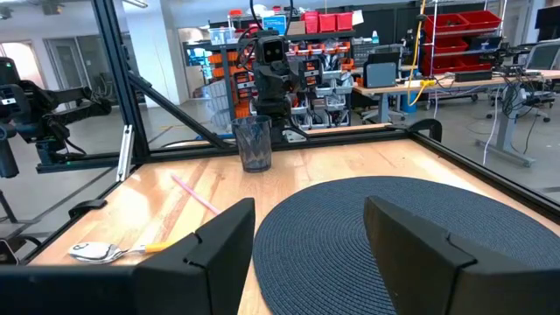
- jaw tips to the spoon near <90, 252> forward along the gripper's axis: 0.206 metres
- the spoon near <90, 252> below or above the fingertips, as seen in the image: Below
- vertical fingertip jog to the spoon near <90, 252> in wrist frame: Down 0.190 metres
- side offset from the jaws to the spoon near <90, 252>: Left 0.263 metres
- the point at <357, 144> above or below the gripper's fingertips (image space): Above
